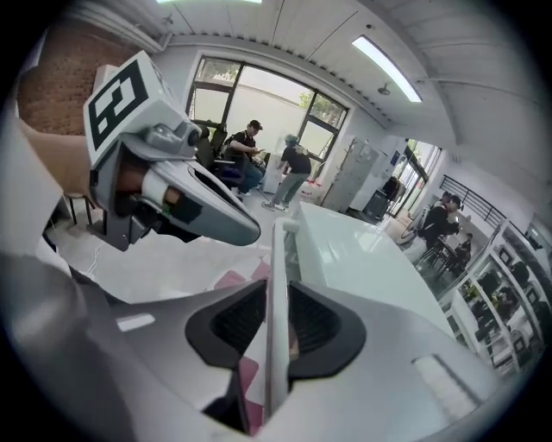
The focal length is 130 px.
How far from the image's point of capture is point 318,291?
0.267ft

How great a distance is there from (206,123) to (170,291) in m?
3.067

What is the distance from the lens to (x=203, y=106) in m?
2.056

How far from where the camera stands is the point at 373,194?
10.257 ft

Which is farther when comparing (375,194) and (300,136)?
(375,194)

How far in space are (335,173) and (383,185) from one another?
1.895 metres

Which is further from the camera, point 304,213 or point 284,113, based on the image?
point 284,113

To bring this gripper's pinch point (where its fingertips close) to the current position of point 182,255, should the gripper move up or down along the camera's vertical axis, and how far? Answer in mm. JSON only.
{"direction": "down", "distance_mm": 308}

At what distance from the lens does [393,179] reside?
3.197 m

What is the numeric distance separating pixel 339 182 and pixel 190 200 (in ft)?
10.014

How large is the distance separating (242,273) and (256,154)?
211.4 cm

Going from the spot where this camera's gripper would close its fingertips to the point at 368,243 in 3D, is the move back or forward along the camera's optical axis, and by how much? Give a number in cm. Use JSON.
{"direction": "forward", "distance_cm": 9.5}

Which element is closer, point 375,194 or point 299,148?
point 299,148

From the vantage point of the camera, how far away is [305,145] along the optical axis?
2.888 m

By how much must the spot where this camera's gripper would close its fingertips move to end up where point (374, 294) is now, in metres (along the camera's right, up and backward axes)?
(0.123, -0.042, -0.015)

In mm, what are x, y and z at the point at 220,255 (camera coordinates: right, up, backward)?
(-574, -388, -1173)

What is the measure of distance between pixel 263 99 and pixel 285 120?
662mm

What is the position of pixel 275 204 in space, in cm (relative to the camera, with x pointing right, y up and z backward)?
(-6.5, 21.8, -232.6)

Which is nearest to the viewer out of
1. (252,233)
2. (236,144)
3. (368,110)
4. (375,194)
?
(252,233)

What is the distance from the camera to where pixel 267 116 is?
7.822 ft

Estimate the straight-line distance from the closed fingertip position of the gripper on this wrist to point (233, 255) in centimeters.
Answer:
126.4

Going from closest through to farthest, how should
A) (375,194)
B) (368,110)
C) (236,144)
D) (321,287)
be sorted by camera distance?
(321,287)
(236,144)
(368,110)
(375,194)

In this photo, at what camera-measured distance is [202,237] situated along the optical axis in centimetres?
126.7

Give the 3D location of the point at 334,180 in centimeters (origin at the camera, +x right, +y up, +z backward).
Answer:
(119.1, 76.5, -263.1)

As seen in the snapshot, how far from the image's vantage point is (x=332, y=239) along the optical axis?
0.179 metres

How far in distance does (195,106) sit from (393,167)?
5495 millimetres

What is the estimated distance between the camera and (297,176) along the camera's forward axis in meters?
1.966
